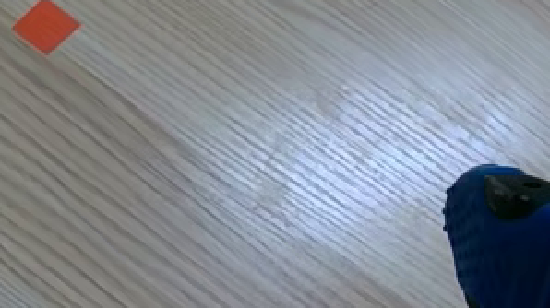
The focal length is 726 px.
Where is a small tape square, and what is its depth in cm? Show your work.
Pixel: (45, 23)
Endpoints: (27, 9), (61, 43)
Span in the image = √((61 − 27)² + (43 − 9)²) = 48 px
Physical span ≈ 2.0 cm
Distance = focal length × physical span / span in the image = 726 × 2.0 / 48 = 30.2 cm
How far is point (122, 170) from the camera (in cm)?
29.2
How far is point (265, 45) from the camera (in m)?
0.322
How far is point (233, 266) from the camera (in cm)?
29.1
